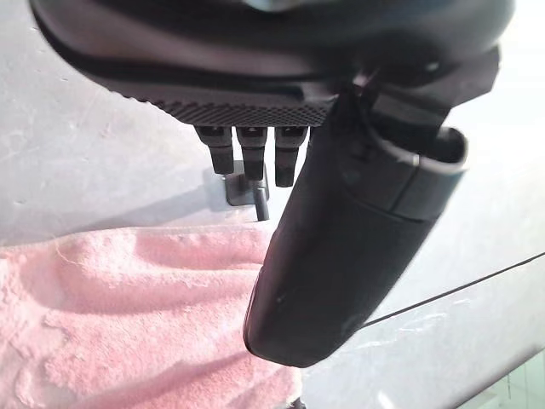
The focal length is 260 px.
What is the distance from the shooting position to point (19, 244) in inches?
9.94

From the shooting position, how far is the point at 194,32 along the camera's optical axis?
0.05 m

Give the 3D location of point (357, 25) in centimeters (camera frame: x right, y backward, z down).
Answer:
(1.3, -3.9, -2.8)

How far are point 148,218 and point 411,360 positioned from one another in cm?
44.5

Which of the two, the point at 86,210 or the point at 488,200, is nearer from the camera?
the point at 86,210

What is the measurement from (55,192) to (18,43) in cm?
16.3

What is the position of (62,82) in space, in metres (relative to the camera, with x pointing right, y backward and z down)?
(-0.228, -0.277, -0.141)

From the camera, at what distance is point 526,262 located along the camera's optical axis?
500 mm

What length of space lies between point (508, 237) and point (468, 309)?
0.506 ft

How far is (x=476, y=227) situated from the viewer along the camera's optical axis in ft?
1.44

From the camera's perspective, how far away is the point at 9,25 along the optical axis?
260 mm

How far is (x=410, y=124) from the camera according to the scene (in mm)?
47

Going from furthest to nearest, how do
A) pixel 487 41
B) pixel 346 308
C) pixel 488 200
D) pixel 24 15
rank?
1. pixel 488 200
2. pixel 24 15
3. pixel 346 308
4. pixel 487 41

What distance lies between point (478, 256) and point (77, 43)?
0.56m

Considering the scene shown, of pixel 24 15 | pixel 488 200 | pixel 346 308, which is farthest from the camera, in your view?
pixel 488 200

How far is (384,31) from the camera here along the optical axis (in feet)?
0.13

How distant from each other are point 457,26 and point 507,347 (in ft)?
2.20

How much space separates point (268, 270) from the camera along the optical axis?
81 millimetres

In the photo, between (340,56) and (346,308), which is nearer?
(340,56)

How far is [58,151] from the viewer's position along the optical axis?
0.27 meters

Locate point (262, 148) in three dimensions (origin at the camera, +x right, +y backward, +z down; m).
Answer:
(-0.007, -0.168, -0.042)

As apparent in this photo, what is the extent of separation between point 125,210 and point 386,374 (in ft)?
1.43

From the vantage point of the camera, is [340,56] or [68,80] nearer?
[340,56]
